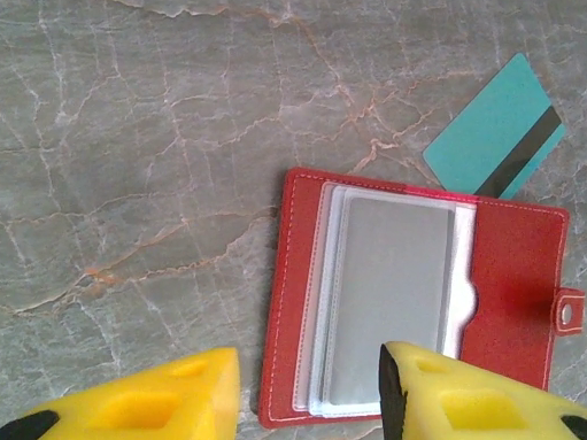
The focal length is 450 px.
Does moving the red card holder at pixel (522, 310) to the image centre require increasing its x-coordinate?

no

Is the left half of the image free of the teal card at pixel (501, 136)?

yes

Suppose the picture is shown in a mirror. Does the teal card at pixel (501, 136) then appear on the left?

yes

